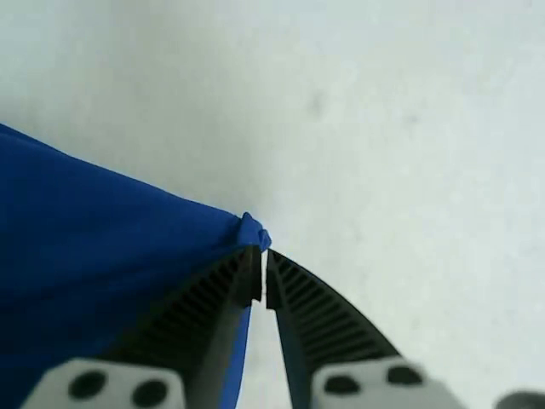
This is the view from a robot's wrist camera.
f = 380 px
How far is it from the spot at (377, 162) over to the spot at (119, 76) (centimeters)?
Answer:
It's about 10.8 centimeters.
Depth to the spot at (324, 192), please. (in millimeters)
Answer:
The depth is 156 millimeters.
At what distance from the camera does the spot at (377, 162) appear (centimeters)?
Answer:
I'd say 15.6 centimeters.
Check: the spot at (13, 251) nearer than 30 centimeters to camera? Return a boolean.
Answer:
true
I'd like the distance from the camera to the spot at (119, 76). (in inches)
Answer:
Roughly 6.0 inches.
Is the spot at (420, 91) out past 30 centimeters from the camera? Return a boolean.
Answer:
false
